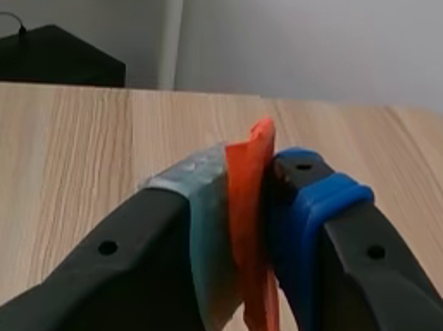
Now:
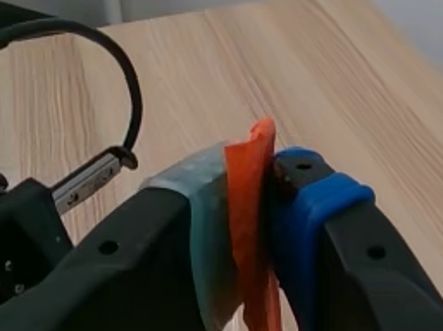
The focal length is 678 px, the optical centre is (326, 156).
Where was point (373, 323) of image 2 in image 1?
on the gripper
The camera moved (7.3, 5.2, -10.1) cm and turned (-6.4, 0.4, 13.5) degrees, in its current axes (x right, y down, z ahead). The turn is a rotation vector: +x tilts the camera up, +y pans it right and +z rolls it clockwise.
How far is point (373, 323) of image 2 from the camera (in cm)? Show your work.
Same point in image 1: it moves with the camera, so can't triangulate
Estimated depth ~ 7.6 cm
